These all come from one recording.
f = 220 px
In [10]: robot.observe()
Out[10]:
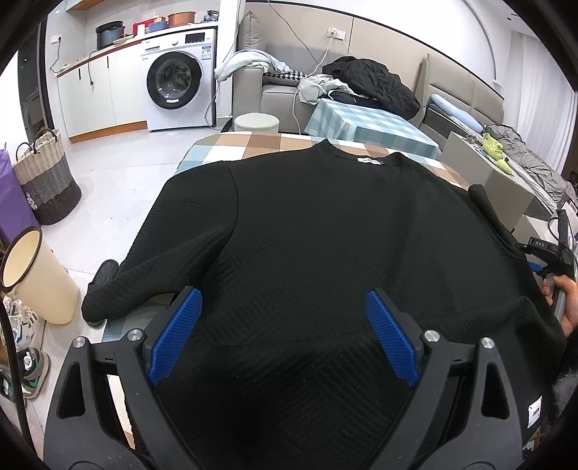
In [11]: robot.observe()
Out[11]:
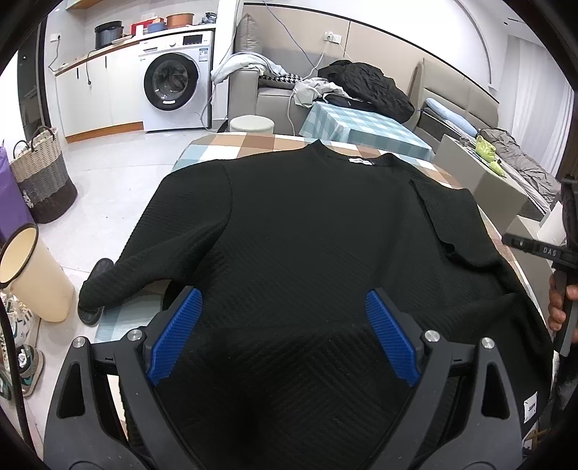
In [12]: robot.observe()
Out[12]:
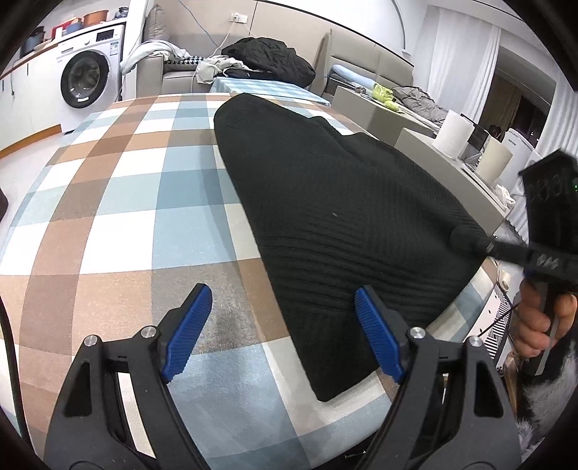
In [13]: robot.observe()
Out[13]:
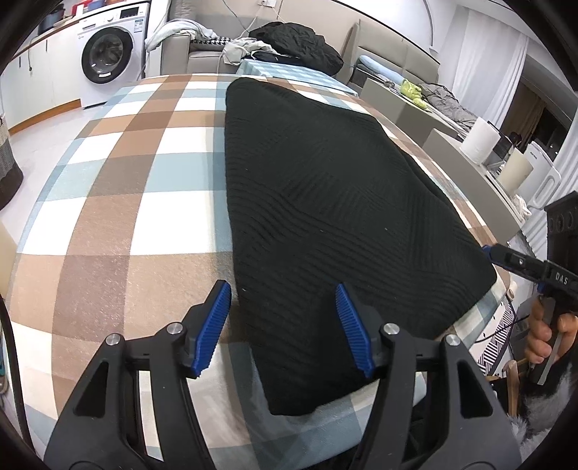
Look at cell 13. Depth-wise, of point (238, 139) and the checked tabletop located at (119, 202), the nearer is the checked tabletop located at (119, 202).
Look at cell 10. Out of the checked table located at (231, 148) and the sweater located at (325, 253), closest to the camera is the sweater.
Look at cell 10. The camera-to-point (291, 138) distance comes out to 523 millimetres.
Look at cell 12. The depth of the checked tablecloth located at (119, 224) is 173 millimetres.
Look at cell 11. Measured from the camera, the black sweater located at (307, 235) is 287 millimetres away.
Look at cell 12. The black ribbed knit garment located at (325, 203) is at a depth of 180 millimetres.
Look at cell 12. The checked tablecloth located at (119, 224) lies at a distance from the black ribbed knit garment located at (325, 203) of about 192 millimetres.
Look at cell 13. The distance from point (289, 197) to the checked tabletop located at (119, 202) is 163 millimetres.
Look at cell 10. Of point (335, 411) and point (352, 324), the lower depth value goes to point (335, 411).
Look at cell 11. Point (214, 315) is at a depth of 188 millimetres.
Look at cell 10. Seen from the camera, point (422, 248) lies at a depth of 282 millimetres.
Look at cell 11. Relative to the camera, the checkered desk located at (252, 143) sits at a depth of 500 millimetres.
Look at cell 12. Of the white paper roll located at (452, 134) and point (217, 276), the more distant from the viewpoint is the white paper roll located at (452, 134).
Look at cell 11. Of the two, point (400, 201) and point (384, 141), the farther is point (384, 141).
